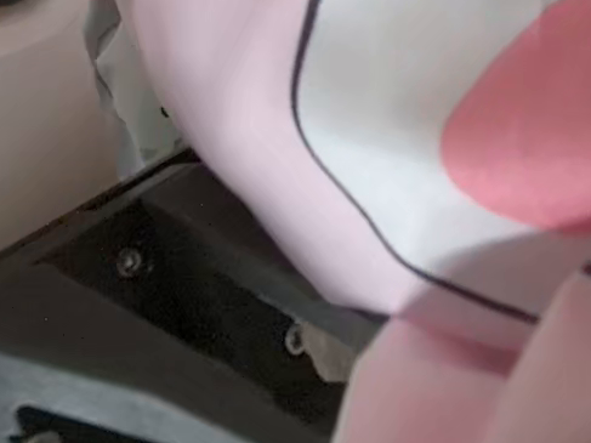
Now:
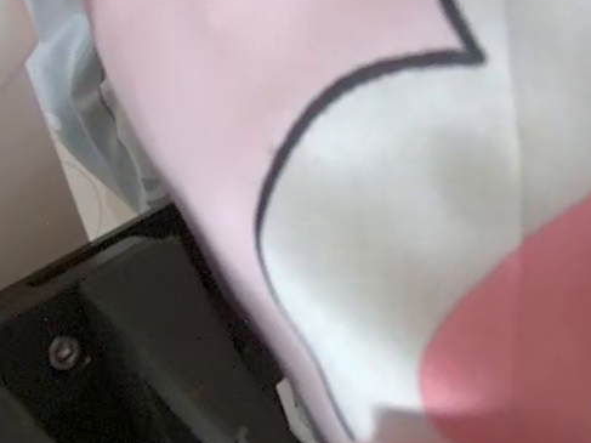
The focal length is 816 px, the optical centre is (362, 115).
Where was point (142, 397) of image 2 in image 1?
[196, 288]
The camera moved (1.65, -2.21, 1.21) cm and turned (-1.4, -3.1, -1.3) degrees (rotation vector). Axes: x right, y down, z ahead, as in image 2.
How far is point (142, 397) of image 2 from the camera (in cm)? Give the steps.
Match in image 1: (196, 288)
Lens distortion: small, but non-square pixels can throw off triangulation
Depth: about 15.4 cm
